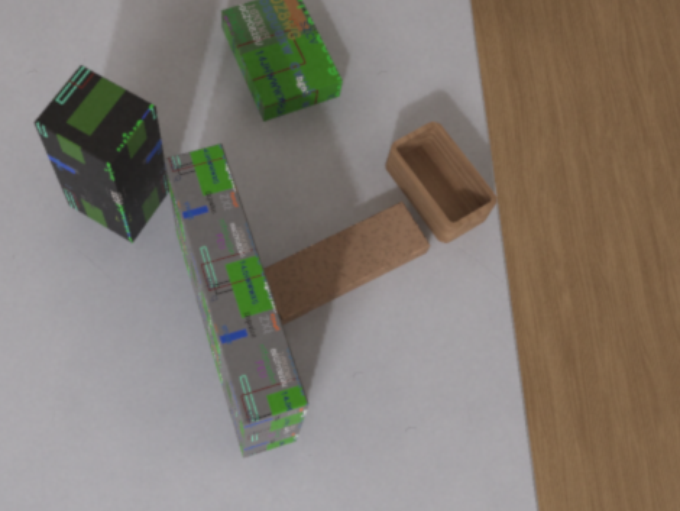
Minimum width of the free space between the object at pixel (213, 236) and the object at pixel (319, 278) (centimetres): 0.6
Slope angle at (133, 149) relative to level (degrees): 90
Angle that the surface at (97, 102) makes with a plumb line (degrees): 90
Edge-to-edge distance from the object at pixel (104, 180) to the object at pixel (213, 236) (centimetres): 1.9
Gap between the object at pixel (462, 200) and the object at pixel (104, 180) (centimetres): 13.9
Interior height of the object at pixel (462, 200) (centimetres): 2.1
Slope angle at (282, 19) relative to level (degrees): 0
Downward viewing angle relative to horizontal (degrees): 69
